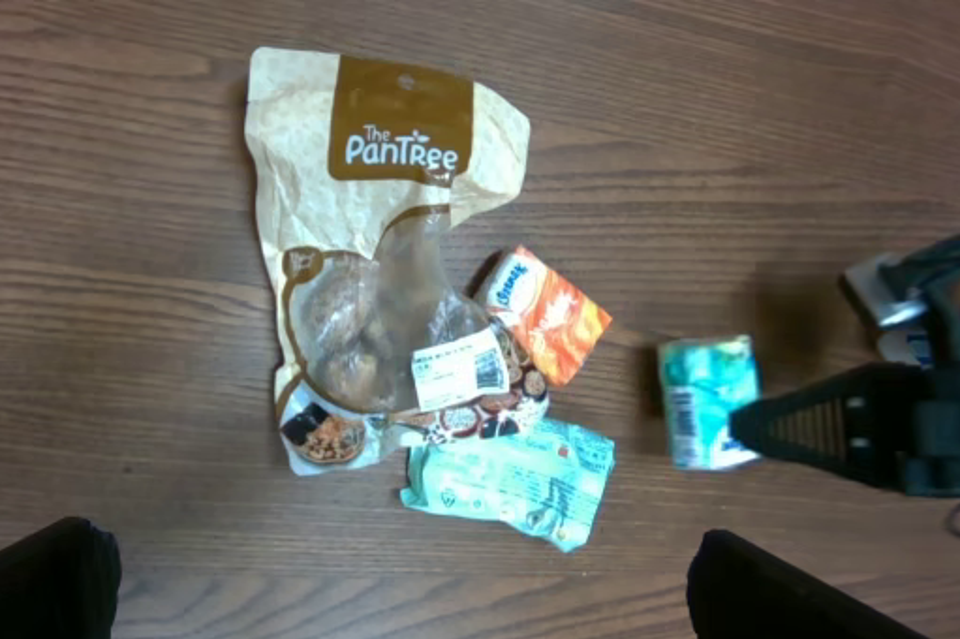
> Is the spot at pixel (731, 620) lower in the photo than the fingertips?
yes
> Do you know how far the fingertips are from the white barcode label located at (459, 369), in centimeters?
21.7 centimeters
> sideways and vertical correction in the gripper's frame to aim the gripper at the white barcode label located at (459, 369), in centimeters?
right: 3.2 centimeters, down: 7.7 centimeters
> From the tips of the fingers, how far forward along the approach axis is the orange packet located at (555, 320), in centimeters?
24.9 centimeters
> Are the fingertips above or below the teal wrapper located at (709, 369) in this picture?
below
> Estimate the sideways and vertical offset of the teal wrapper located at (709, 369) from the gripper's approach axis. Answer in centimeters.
right: 18.0 centimeters, down: 9.7 centimeters
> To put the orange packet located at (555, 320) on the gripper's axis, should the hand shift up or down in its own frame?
down
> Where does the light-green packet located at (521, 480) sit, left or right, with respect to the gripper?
right
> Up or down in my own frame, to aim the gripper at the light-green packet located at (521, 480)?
down
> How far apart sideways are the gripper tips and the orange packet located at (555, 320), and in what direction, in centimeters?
right: 9.1 centimeters
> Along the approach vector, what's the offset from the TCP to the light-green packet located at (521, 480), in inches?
8.0 inches
